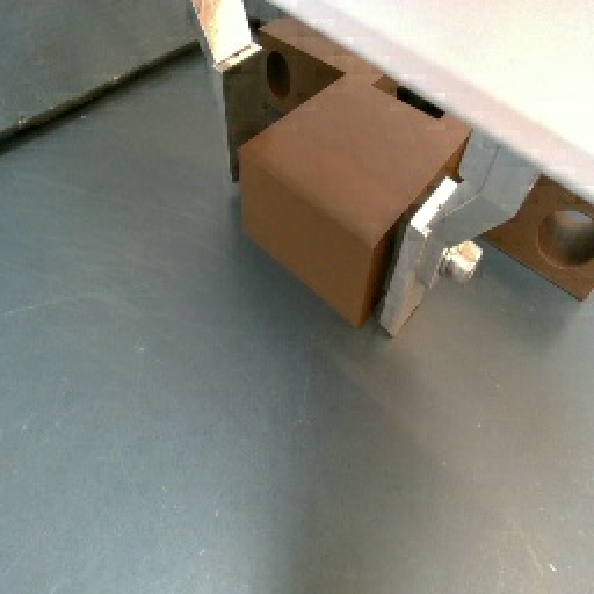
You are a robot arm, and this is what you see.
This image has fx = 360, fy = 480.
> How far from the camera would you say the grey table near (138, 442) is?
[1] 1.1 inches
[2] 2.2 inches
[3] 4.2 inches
[3]
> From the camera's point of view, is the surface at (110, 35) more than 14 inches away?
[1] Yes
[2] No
[2]
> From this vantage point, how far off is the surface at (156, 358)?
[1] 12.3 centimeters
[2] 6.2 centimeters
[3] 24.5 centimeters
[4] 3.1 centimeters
[1]
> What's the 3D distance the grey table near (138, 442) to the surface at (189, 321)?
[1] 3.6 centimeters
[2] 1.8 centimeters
[1]
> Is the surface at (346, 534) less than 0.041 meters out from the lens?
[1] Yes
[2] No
[2]
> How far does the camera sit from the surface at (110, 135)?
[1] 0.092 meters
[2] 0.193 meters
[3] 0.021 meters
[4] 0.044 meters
[2]
